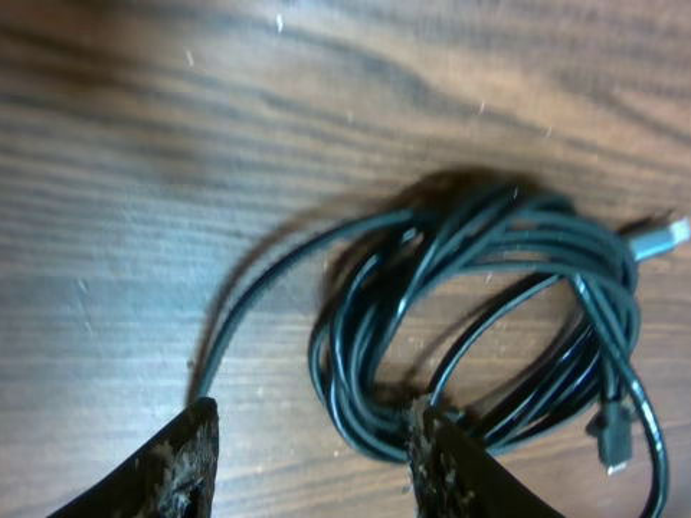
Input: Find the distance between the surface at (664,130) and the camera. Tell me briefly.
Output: The surface at (664,130) has a depth from the camera of 14 cm.
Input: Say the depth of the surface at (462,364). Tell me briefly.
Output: The surface at (462,364) lies at roughly 19 cm from the camera.
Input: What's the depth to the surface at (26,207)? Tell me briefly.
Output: The surface at (26,207) has a depth from the camera of 10 cm.
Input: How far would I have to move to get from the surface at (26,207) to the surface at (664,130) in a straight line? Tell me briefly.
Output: Going straight from the surface at (26,207) to the surface at (664,130) covers 17 cm.
